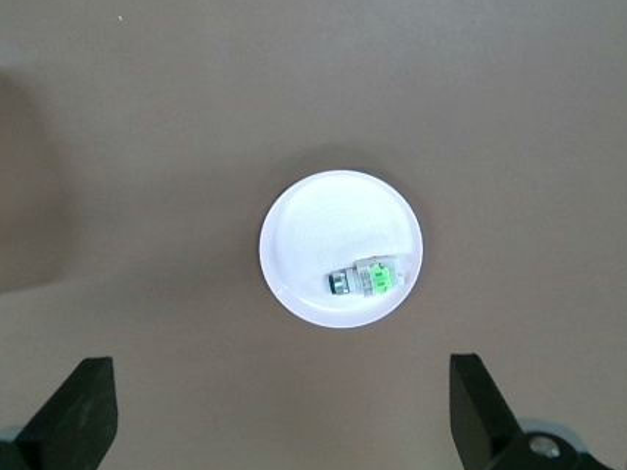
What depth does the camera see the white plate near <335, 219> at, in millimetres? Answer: 649 mm
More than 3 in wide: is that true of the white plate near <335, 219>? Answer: Yes
